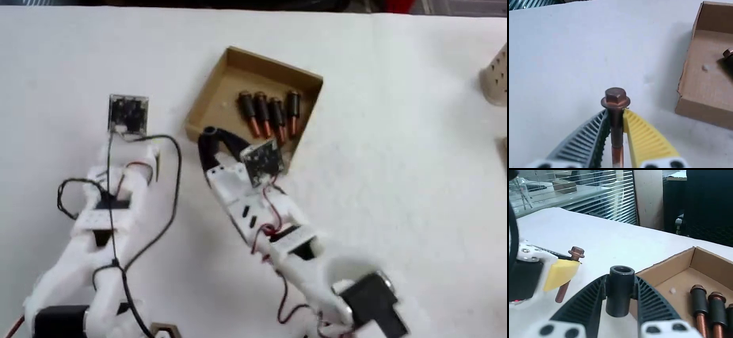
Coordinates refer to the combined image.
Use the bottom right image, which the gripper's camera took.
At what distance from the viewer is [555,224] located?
535 mm

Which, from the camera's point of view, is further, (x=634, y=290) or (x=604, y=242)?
(x=604, y=242)

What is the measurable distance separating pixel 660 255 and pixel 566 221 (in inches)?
14.77

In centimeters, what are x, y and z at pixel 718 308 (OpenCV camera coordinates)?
(11.2, 6.5, 18.8)

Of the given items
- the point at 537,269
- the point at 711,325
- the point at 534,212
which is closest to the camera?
the point at 537,269

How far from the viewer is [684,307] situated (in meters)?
0.21

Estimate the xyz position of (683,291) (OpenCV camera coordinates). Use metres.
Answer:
(0.086, 0.055, 0.233)

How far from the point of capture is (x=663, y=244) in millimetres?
372

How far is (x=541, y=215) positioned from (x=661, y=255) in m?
0.53

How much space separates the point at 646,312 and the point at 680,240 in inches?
12.82

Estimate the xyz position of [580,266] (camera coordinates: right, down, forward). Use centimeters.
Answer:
(-8.8, 2.4, 31.4)

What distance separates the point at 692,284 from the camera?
0.24 m

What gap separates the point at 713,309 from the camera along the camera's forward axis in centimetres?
19.0

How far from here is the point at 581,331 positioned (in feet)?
0.24

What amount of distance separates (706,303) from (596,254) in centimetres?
23.3

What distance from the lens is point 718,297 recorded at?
0.20 m

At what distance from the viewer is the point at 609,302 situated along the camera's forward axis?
0.13 metres

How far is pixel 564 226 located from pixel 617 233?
189 mm

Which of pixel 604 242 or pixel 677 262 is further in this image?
pixel 604 242

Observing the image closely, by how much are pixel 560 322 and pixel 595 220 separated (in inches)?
19.52

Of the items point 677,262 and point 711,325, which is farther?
point 677,262

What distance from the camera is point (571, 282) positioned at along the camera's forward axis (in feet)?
0.91

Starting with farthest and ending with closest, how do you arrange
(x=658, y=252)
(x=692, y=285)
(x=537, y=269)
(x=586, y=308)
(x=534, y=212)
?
(x=534, y=212)
(x=658, y=252)
(x=692, y=285)
(x=537, y=269)
(x=586, y=308)
